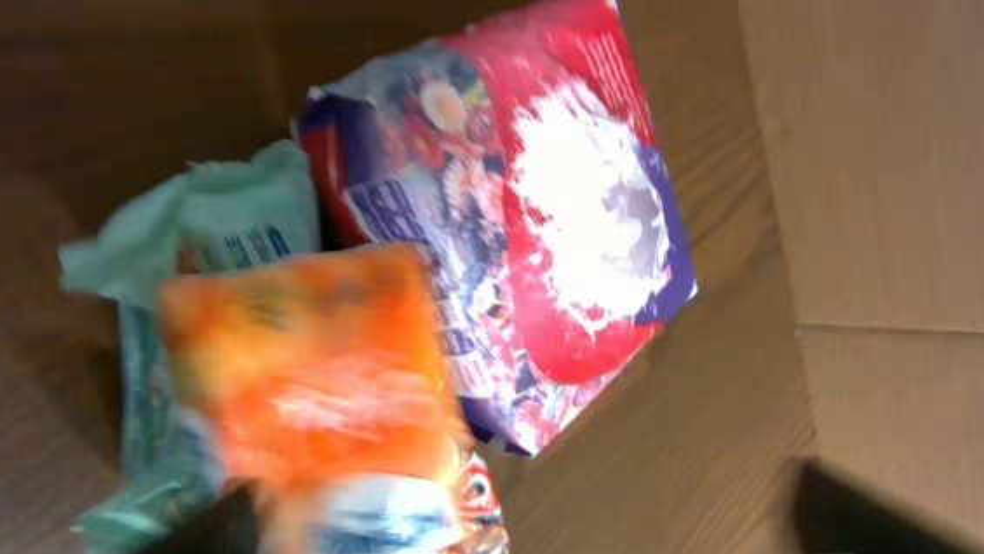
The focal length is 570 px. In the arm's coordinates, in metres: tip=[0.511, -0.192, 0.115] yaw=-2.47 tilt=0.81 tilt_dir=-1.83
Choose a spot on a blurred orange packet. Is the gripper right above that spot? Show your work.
Blurred orange packet: at (316, 410)
Where the gripper would land: (380, 464)
Gap right in the image: about -0.014 m
Gap up in the image: about 0.014 m
Image right, in the arm's axes = (cos(yaw), sin(yaw)) = (cos(-2.47), sin(-2.47)) = (-0.783, -0.622)
Image up, in the arm's axes = (-sin(yaw), cos(yaw)) = (0.622, -0.783)
Move = gap right * image right + gap up * image up = -0.014 * (-0.783, -0.622) + 0.014 * (0.622, -0.783) = (0.020, -0.002) m
Target = tip + move = (0.511, -0.192) + (0.020, -0.002) = (0.531, -0.194) m
Length of the move = sqrt(0.020^2 + (-0.002)^2) = 0.02010 m
Lined up (within 0.02 m)? 0.02010 >= 0.02, so no
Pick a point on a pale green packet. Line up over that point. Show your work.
Pale green packet: at (202, 244)
Where the gripper would land: (380, 464)
Gap right in the image: about -0.032 m
Gap up in the image: about 0.052 m
Image right, in the arm's axes = (cos(yaw), sin(yaw)) = (cos(-2.47), sin(-2.47)) = (-0.783, -0.622)
Image up, in the arm's axes = (-sin(yaw), cos(yaw)) = (0.622, -0.783)
Move = gap right * image right + gap up * image up = -0.032 * (-0.783, -0.622) + 0.052 * (0.622, -0.783) = (0.057, -0.021) m
Target = tip + move = (0.511, -0.192) + (0.057, -0.021) = (0.568, -0.213) m
Length of the move = sqrt(0.057^2 + (-0.021)^2) = 0.061 m
Already lined up (within 0.02 m)? 0.061 >= 0.02, so no
